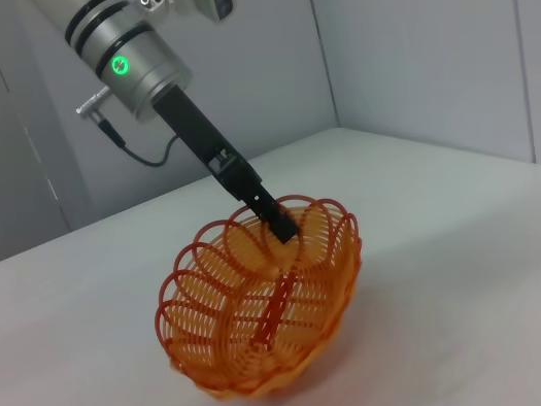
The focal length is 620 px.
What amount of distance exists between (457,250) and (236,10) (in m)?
0.513

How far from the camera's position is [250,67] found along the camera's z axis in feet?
2.955

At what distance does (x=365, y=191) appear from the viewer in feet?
2.258

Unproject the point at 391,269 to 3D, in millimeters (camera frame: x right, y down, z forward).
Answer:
(99, 55, 514)

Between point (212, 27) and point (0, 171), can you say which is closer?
point (212, 27)

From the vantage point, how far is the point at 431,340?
0.414 meters

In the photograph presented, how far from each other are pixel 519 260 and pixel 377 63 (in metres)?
0.402

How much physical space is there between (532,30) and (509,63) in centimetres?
4.6

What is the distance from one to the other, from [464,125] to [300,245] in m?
0.331

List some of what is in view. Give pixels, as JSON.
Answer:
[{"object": "basket", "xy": [262, 309]}]

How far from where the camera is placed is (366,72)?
0.839 meters

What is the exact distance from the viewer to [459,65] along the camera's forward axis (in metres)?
0.668

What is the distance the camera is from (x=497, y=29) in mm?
599

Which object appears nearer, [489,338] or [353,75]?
[489,338]

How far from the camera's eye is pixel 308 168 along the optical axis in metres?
0.816

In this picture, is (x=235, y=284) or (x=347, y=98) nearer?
(x=235, y=284)

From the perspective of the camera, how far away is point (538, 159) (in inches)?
24.42

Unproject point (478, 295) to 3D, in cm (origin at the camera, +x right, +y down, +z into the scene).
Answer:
(14.8, 6.6, 44.9)
